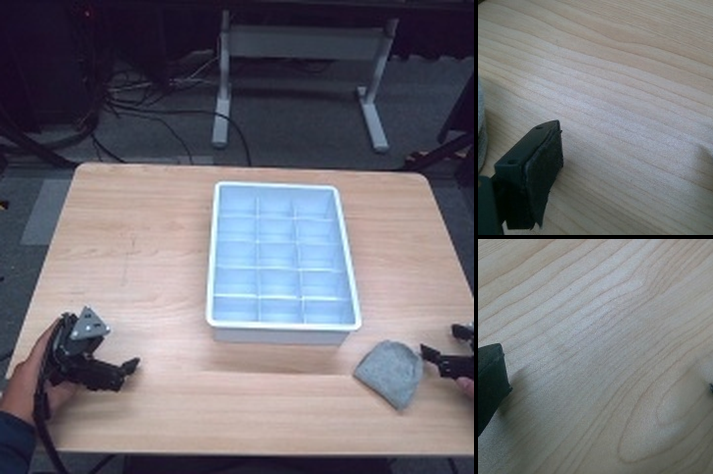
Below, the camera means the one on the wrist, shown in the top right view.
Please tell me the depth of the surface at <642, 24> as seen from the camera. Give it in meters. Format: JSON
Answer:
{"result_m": 0.151}
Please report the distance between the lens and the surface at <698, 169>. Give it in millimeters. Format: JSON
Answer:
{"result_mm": 96}
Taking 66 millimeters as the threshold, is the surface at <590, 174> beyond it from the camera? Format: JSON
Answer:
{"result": true}
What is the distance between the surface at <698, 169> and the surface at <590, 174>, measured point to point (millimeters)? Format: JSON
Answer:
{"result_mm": 52}
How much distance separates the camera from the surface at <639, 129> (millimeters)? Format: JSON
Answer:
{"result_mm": 110}
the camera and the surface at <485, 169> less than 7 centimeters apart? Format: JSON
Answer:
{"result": false}
